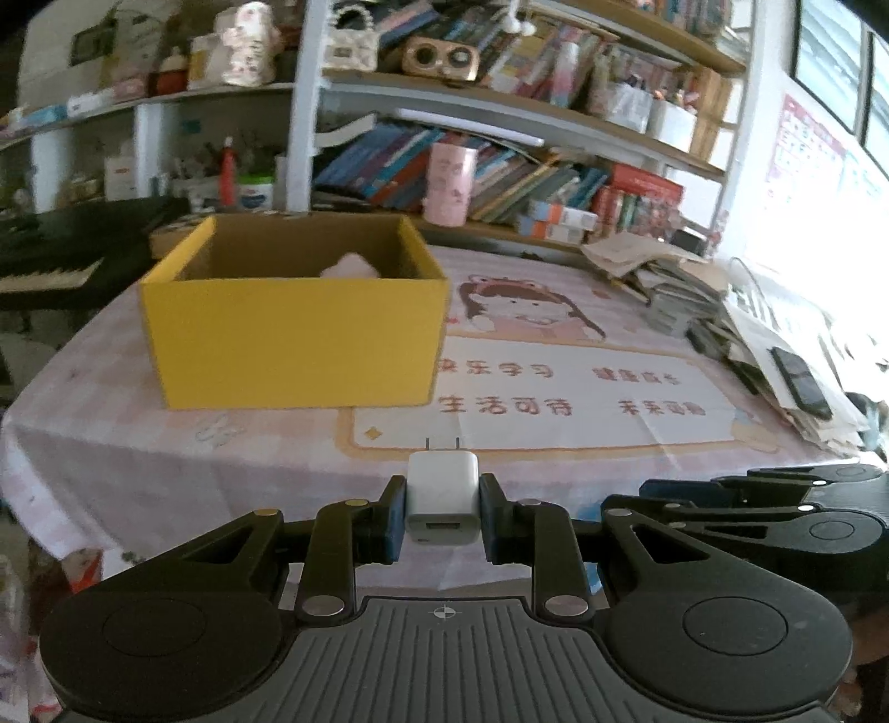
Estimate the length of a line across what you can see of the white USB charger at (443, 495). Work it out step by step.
Actual size: about 3.2 cm
Edges: (443, 449), (443, 544)
Apparent size = 544 - 449 = 95 px
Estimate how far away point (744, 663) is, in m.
0.038
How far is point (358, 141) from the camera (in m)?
0.740
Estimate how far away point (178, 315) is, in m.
0.258
